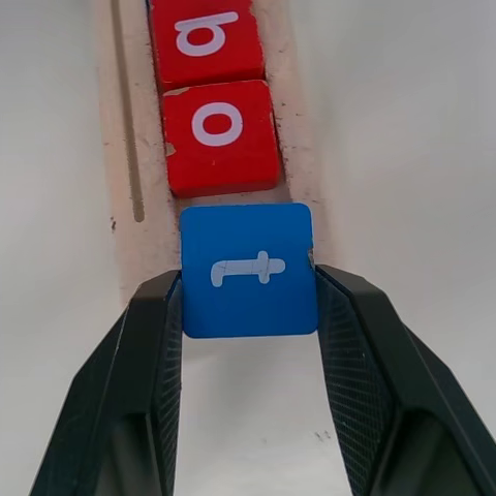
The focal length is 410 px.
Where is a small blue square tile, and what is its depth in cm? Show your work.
Location: (246, 253)
Opposite edges: (245, 205), (251, 335)
Apparent size = sqrt((251 - 245)^2 + (335 - 205)^2) = 130 px
Real size ≈ 3.1 cm
Distance = focal length * real size / apparent size = 410 * 3.1 / 130 = 9.8 cm
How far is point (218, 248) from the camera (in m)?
0.097
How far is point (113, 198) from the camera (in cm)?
11.6
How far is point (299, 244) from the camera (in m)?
0.096
